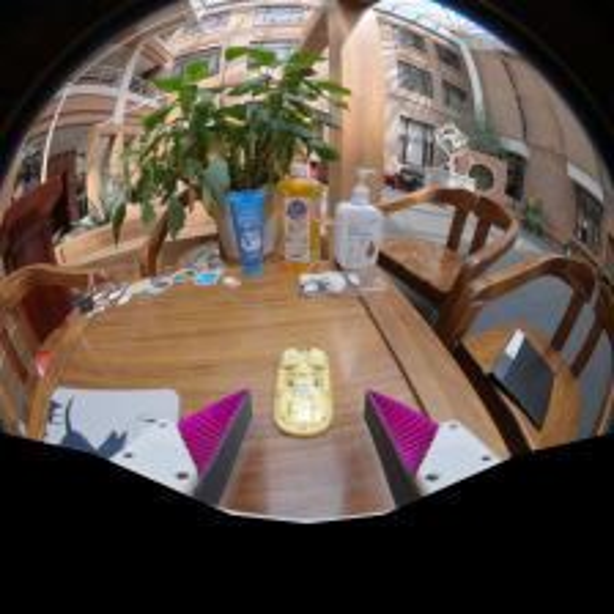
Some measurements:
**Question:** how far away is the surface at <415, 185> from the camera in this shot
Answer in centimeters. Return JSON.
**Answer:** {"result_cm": 531.9}

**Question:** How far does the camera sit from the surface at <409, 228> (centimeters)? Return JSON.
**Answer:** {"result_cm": 280.3}

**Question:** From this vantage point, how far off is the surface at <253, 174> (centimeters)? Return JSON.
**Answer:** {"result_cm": 74.2}

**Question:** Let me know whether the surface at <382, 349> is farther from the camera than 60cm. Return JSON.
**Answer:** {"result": false}

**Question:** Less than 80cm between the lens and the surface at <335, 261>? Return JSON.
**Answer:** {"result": true}

